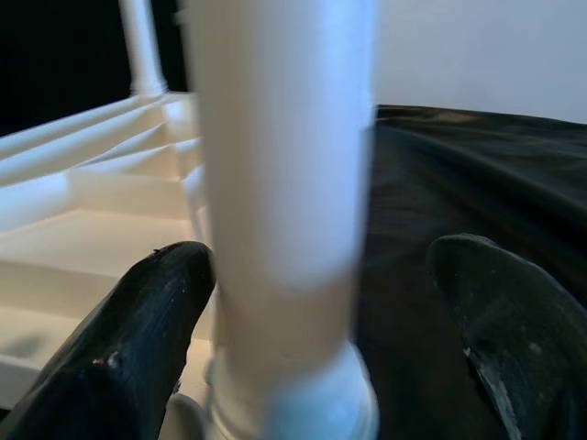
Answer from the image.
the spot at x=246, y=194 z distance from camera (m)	0.075
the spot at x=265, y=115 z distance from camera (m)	0.066
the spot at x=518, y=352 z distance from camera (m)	0.067
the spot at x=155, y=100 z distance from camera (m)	0.569
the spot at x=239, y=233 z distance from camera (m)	0.077
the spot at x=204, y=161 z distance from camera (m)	0.079
